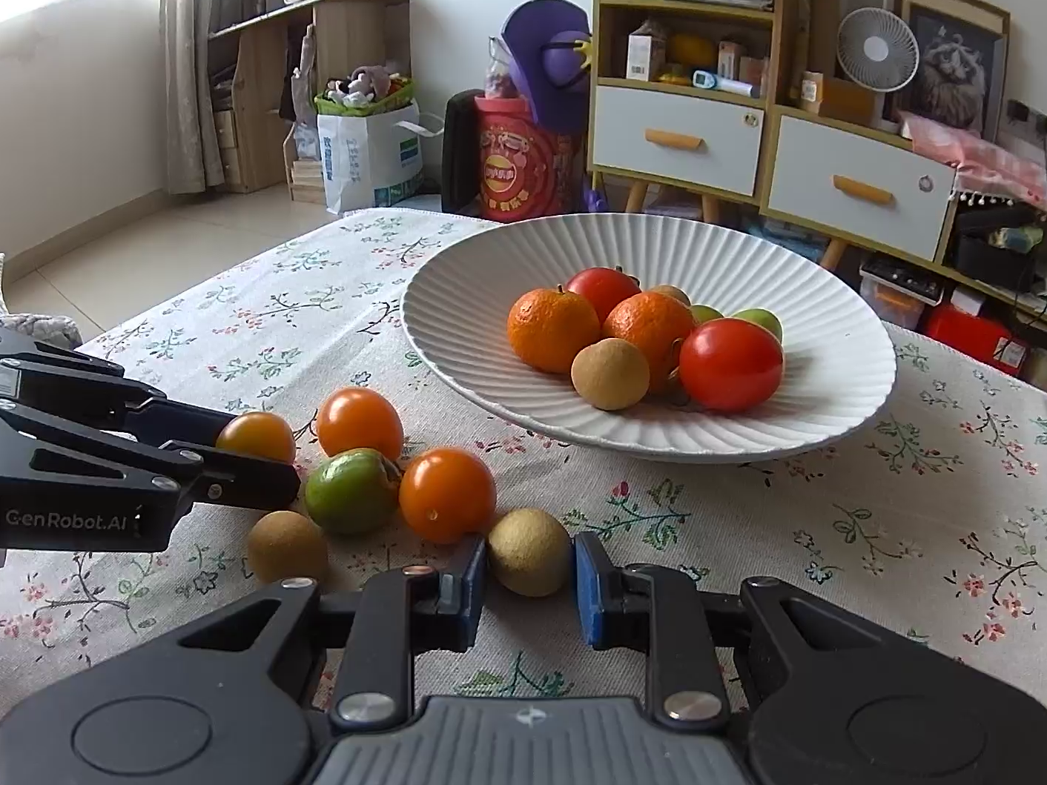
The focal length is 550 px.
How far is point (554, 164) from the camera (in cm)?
125.5
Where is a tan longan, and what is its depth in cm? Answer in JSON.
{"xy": [530, 551], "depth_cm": 14.6}
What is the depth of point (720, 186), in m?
0.987
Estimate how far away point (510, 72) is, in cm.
113.6
